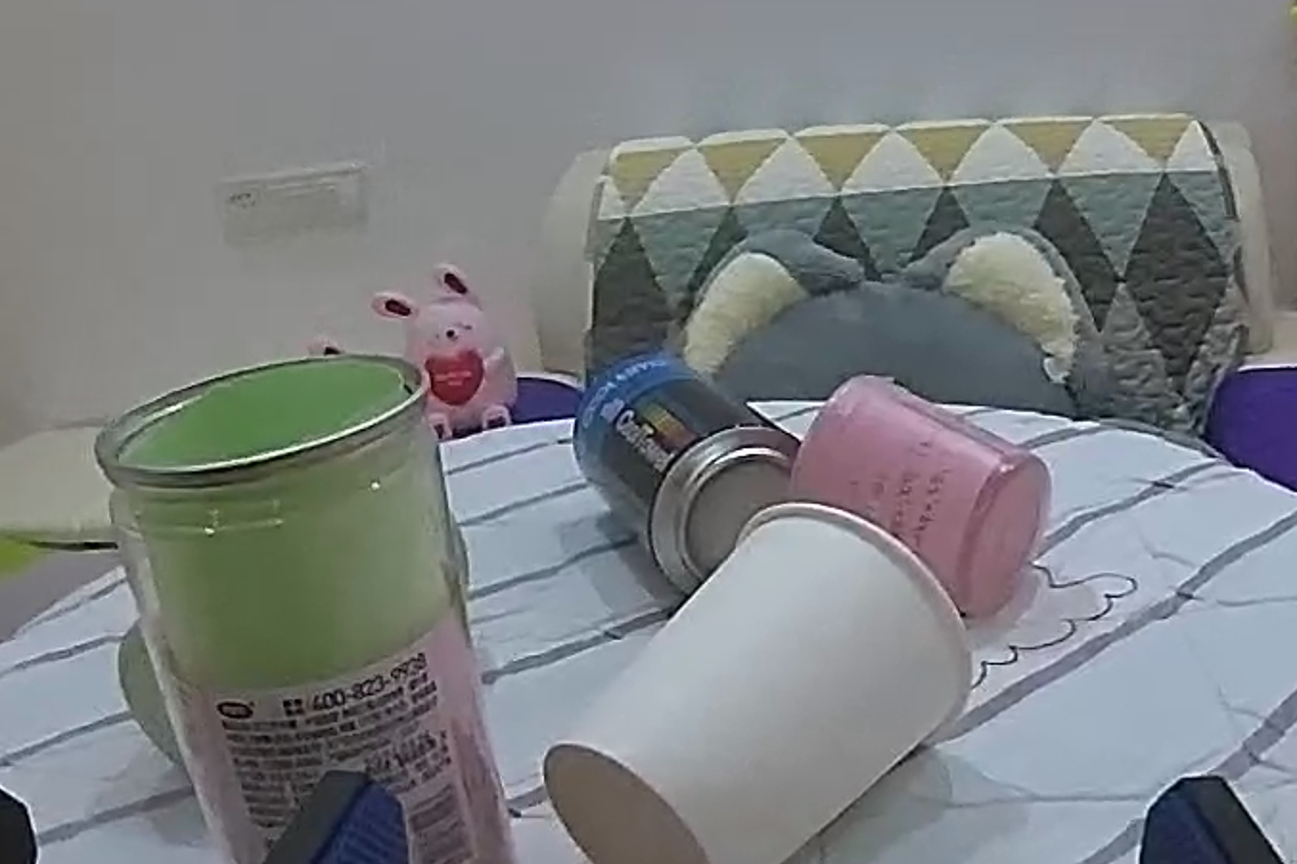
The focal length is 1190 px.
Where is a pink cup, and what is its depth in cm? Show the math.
Pixel: (889, 458)
Endpoints: (807, 435), (1034, 552)
Span in the image = √((1034 − 807)² + (552 − 435)²) = 255 px
Real span ≈ 8.2 cm
Depth = focal length × real span ÷ span in the image = 1190 × 8.2 ÷ 255 = 38.3 cm
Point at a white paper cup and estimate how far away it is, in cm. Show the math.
Pixel: (815, 658)
Endpoints: (661, 629), (855, 800)
Span in the image = √((855 − 661)² + (800 − 629)²) = 259 px
Real span ≈ 5.8 cm
Depth = focal length × real span ÷ span in the image = 1190 × 5.8 ÷ 259 = 26.6 cm
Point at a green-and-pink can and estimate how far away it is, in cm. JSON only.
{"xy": [273, 500], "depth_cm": 18.7}
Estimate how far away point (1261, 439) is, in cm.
88.8
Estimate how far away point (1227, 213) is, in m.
1.070
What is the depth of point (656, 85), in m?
1.306
